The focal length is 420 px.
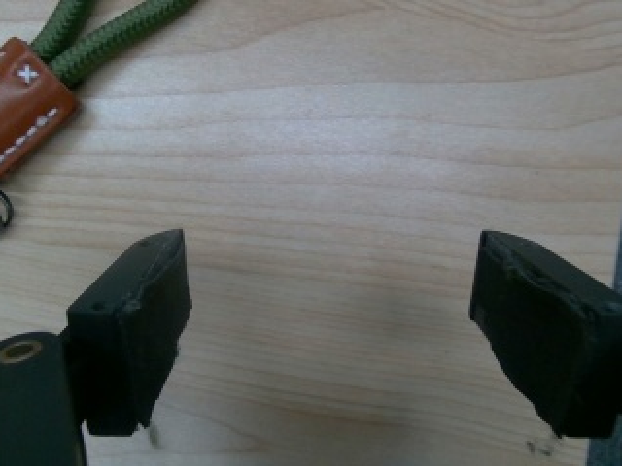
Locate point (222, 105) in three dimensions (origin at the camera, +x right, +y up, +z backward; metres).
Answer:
(-0.026, 0.037, -0.122)

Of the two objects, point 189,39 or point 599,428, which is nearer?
point 599,428

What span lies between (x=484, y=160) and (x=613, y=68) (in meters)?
0.051

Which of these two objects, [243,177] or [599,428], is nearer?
[599,428]

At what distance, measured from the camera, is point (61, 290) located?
11.7 cm

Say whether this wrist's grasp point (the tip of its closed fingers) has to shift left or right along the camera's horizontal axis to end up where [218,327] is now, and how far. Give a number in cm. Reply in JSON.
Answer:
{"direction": "left", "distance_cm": 3.2}

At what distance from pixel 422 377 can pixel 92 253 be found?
0.103 m

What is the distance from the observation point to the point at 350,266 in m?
0.126

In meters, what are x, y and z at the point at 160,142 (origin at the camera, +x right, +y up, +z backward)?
(-0.043, 0.026, -0.120)

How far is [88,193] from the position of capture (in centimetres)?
11.8

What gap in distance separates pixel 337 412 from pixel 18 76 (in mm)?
126

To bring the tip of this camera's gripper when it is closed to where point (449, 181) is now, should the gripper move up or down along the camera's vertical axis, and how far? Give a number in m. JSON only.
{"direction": "up", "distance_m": 0.022}

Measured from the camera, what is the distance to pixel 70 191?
117mm

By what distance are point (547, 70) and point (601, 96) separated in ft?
0.063

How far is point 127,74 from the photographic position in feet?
0.391

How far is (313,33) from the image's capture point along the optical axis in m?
0.125

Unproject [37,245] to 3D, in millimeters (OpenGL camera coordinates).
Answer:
(-77, -4, -116)

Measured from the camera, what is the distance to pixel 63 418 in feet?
0.164

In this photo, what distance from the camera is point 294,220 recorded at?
124 mm

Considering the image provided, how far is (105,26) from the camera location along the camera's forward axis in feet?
0.367

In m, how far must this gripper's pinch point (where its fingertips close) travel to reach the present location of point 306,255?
0.013

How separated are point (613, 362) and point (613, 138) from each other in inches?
3.83

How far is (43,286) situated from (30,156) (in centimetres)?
3.7

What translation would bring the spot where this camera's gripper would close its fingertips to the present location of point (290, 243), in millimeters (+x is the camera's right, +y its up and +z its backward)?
(-11, 3, -11)
